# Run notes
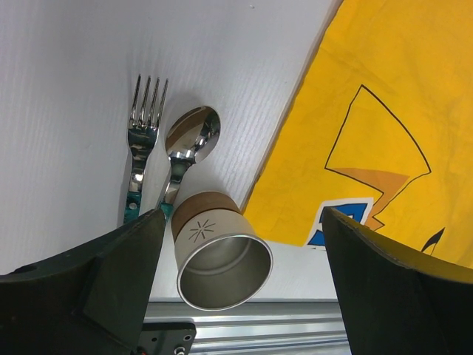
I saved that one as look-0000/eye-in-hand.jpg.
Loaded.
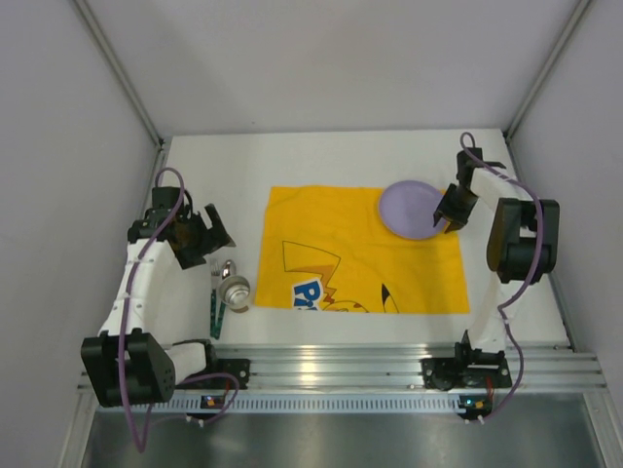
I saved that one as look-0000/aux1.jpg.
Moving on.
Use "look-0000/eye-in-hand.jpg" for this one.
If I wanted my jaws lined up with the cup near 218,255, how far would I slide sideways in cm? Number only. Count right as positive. -2.3
